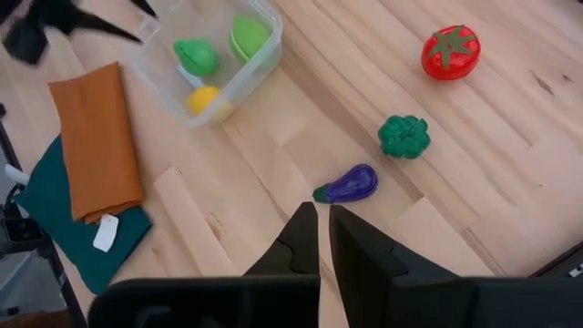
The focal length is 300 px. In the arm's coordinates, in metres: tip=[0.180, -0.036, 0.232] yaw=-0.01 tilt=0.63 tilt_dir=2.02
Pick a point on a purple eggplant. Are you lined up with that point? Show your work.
Purple eggplant: pixel (352, 187)
Spot straight below the gripper: (365, 224)
Error right in the image ≈ -0.009 m
Error up in the image ≈ 0.039 m
Image right, in the arm's axes = (cos(yaw), sin(yaw)) = (cos(-0.01), sin(-0.01)) = (1.000, -0.010)
Image up, in the arm's axes = (-sin(yaw), cos(yaw)) = (0.010, 1.000)
Move = error right · image right + error up · image up = -0.009 · (1.000, -0.010) + 0.039 · (0.010, 1.000) = (-0.009, 0.039) m
Goal = tip + move = (0.180, -0.036) + (-0.009, 0.039) = (0.171, 0.003) m
Length of the move = √((-0.009)² + 0.039²) = 0.040 m
Lined up (within 0.02 m)? 0.040 ≥ 0.02, so no
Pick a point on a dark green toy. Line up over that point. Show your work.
Dark green toy: pixel (404, 136)
Spot straight below the gripper: (365, 224)
Error right in the image ≈ 0.044 m
Error up in the image ≈ 0.083 m
Image right, in the arm's axes = (cos(yaw), sin(yaw)) = (cos(-0.01), sin(-0.01)) = (1.000, -0.010)
Image up, in the arm's axes = (-sin(yaw), cos(yaw)) = (0.010, 1.000)
Move = error right · image right + error up · image up = 0.044 · (1.000, -0.010) + 0.083 · (0.010, 1.000) = (0.045, 0.083) m
Goal = tip + move = (0.180, -0.036) + (0.045, 0.083) = (0.225, 0.047) m
Length of the move = √(0.045² + 0.083²) = 0.094 m
Already lined up (within 0.02 m)? 0.094 ≥ 0.02, so no
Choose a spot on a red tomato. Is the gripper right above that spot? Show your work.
Red tomato: pixel (452, 49)
Spot straight below the gripper: (365, 224)
Error right in the image ≈ 0.096 m
Error up in the image ≈ 0.170 m
Image right, in the arm's axes = (cos(yaw), sin(yaw)) = (cos(-0.01), sin(-0.01)) = (1.000, -0.010)
Image up, in the arm's axes = (-sin(yaw), cos(yaw)) = (0.010, 1.000)
Move = error right · image right + error up · image up = 0.096 · (1.000, -0.010) + 0.170 · (0.010, 1.000) = (0.098, 0.169) m
Goal = tip + move = (0.180, -0.036) + (0.098, 0.169) = (0.278, 0.133) m
Length of the move = √(0.098² + 0.169²) = 0.195 m
Lined up (within 0.02 m)? 0.195 ≥ 0.02, so no
